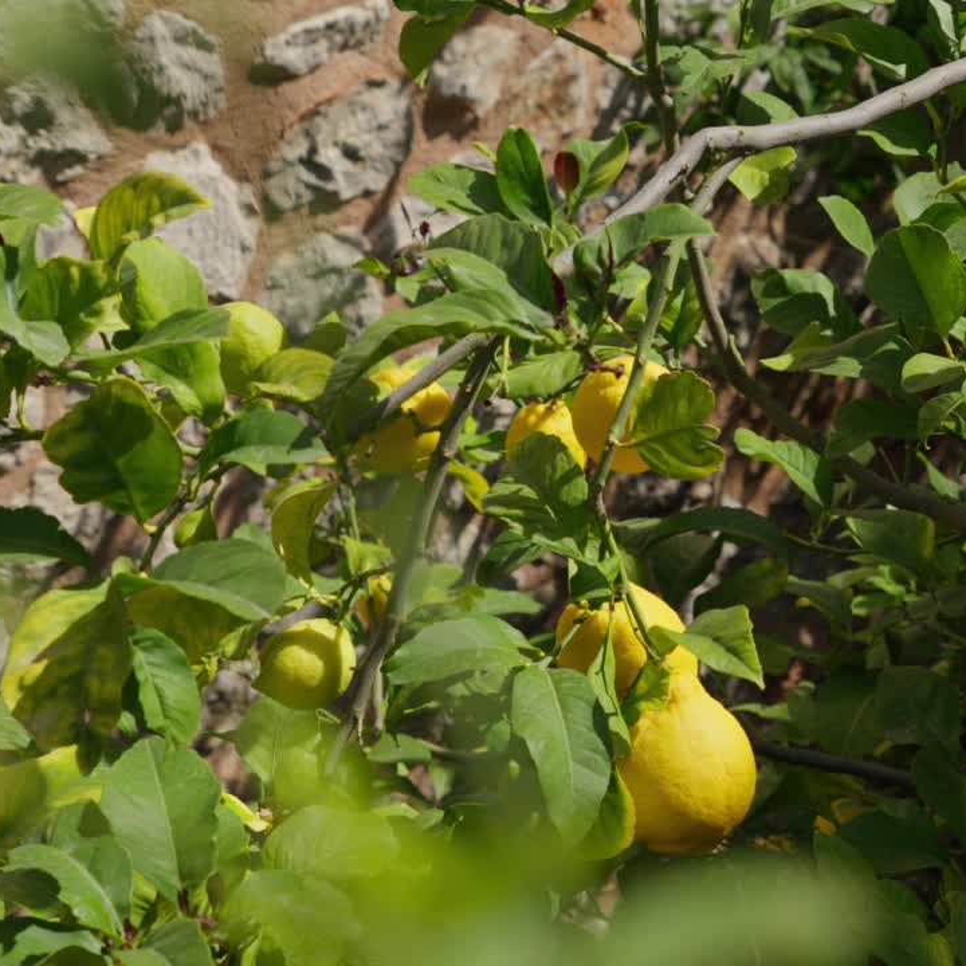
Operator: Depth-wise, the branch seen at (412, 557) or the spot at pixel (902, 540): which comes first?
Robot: The branch seen at (412, 557).
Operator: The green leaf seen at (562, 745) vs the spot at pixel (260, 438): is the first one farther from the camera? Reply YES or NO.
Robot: NO.
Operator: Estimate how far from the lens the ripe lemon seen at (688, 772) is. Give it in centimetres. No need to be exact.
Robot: Roughly 93 centimetres.
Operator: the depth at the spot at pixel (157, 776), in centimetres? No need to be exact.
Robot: Roughly 96 centimetres.
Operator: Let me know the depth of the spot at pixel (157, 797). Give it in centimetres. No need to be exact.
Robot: Roughly 96 centimetres.
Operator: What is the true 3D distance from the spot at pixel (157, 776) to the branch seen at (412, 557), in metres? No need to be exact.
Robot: Roughly 0.22 metres.
